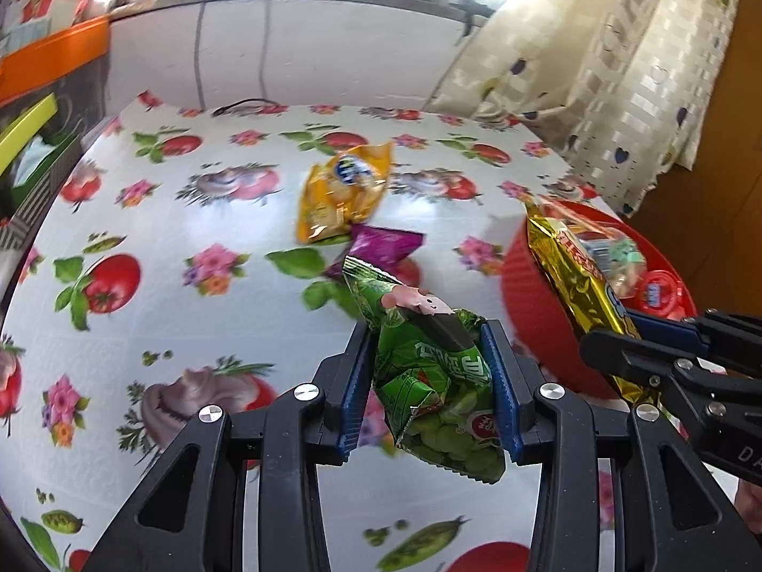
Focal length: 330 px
camera-nearest of the curtain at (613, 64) and the red basket = red basket
width (the yellow bag at (342, 192)) (inches) = 3.5
larger camera distance the green snack bag at (427, 368) or the fruit-and-flower cloth = fruit-and-flower cloth
range the red basket at (528, 293) to the curtain (inches) = 21.3
the purple bag at (382, 245) distance from viewpoint (inches) = 9.8
